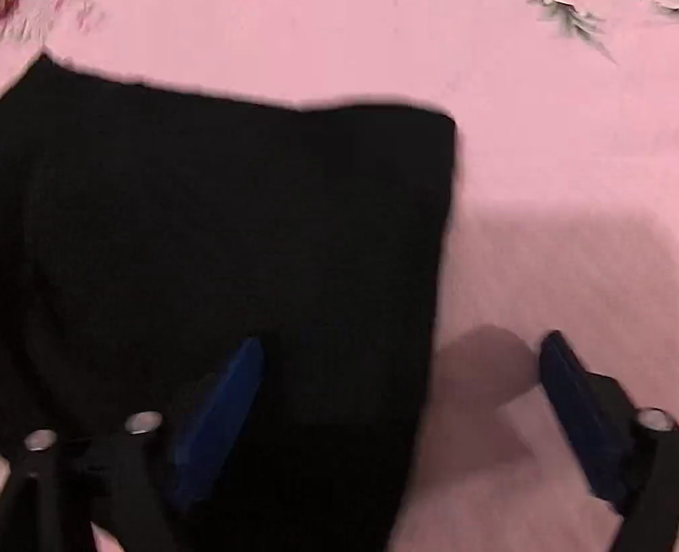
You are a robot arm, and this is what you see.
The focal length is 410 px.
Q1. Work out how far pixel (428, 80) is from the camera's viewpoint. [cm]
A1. Its depth is about 16.9 centimetres.

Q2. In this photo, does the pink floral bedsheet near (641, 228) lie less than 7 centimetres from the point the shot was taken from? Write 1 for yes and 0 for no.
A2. 0

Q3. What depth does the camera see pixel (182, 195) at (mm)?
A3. Approximately 145 millimetres.

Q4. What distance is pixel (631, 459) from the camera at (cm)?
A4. Its depth is about 5.8 centimetres.

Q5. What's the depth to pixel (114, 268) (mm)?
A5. Somewhere near 140 millimetres.

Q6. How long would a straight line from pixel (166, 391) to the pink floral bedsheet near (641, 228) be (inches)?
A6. Around 6.9 inches, point to point.

